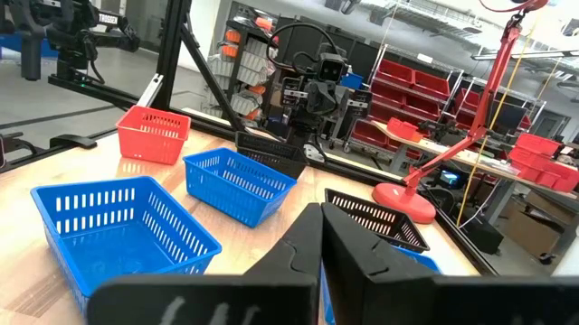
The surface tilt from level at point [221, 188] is 83°.
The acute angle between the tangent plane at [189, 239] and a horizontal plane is 79°.
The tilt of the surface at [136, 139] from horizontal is 79°.
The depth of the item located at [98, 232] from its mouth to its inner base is 2 inches.
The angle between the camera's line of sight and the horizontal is 19°.
